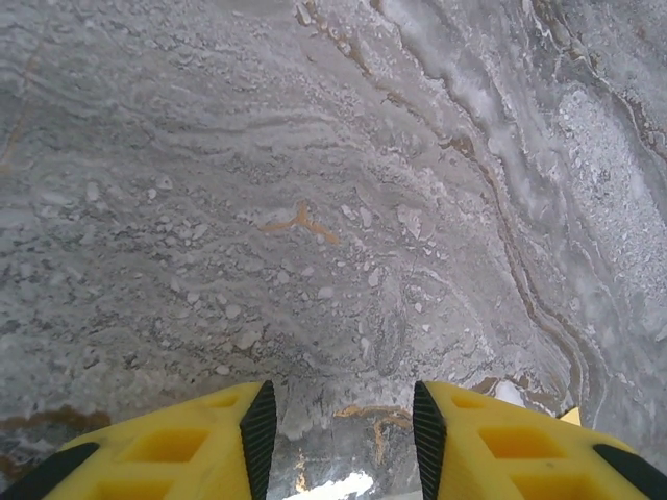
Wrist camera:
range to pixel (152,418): 7.0 cm.
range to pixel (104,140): 8.3 cm.
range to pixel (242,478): 6.7 cm.
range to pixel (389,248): 11.8 cm.
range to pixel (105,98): 8.3 cm.
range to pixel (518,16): 15.0 cm.
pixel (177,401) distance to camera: 8.9 cm.
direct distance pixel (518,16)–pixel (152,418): 17.2 cm.
